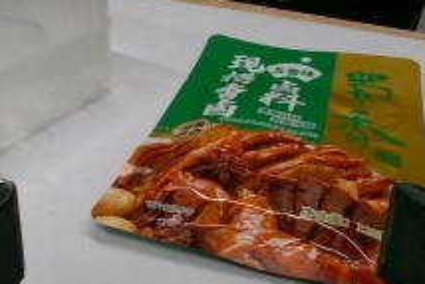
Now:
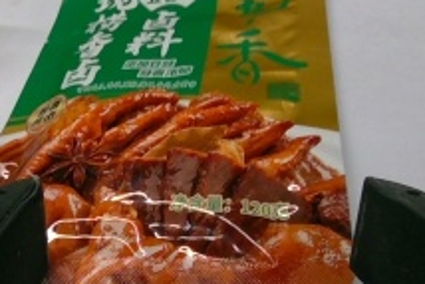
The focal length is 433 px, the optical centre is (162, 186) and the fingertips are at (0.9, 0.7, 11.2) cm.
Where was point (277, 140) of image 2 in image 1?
[383, 189]
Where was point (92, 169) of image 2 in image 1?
[235, 175]
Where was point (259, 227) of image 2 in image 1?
[370, 243]
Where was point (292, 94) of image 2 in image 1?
[395, 162]
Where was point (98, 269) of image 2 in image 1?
[238, 244]
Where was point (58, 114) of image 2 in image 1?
[204, 131]
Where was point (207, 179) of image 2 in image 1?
[330, 202]
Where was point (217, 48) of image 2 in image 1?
[334, 116]
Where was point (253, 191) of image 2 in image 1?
[365, 219]
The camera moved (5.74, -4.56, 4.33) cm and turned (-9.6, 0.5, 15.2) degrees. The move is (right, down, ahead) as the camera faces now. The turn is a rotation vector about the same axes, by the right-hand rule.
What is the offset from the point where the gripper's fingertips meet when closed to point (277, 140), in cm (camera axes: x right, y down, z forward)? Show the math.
Same point in image 1: (383, 189)
Lens distortion: small
With the camera's turn undone = (383, 189) rotated by (9.6, -0.5, -15.2) degrees = (367, 58)
Parallax in x = 367 − 277 = 90 px
Pixels from centre = 367 − 162 = 205 px
Depth = (focal length × move right − pixels from centre × move ahead) ÷ parallax = (433 × 5.74 − 205 × 4.33) ÷ 90 = (2485.42 − 887.65) ÷ 90 = 1597.77 ÷ 90 = 17.8 cm
Right of the camera = (x − centre x) × depth ÷ focal length = (277 − 162) × 17.8 ÷ 433 = 4.7 cm
Down from the camera = (y − centre y) × depth ÷ focal length = (140 − 186) × 17.8 ÷ 433 = -1.9 cm
Offset = (right, down, depth) − fingertips = (4.7, -1.9, 17.8) − (0.9, 0.7, 11.2) = (3.8, -2.6, 6.6) cm
Would closing now pinch that exact spot? no
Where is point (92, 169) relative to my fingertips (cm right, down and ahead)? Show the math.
Same point in image 1: (235, 175)
Lens distortion: small
With the camera's turn undone = (235, 175) rotated by (9.6, -0.5, -15.2) degrees = (217, 83)
Parallax in x = 217 − 92 = 125 px
Pixels from centre = 217 − 162 = 55 px
Depth = (focal length × move right − pixels from centre × move ahead) ÷ parallax = (433 × 5.74 − 55 × 4.33) ÷ 125 = (2485.42 − 238.15) ÷ 125 = 2247.27 ÷ 125 = 18.0 cm
Right of the camera = (x − centre x) × depth ÷ focal length = (92 − 162) × 18.0 ÷ 433 = -2.9 cm
Down from the camera = (y − centre y) × depth ÷ focal length = (169 − 186) × 18.0 ÷ 433 = -0.7 cm
Offset = (right, down, depth) − fingertips = (-2.9, -0.7, 18.0) − (0.9, 0.7, 11.2) = (-3.8, -1.4, 6.8) cm
Would closing now pinch that exact spot? no
